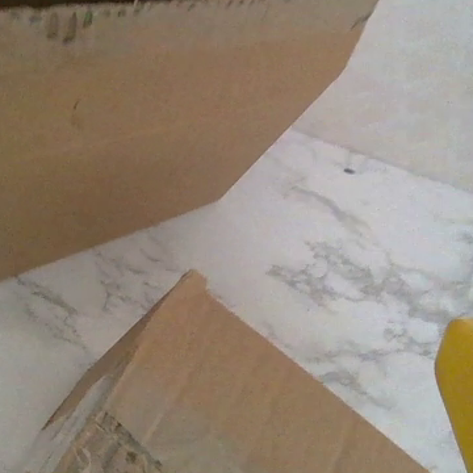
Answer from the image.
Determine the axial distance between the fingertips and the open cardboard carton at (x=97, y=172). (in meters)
0.161 meters
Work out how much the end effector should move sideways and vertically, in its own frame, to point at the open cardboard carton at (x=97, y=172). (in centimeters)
4.3 centimeters left, then 5.2 centimeters down
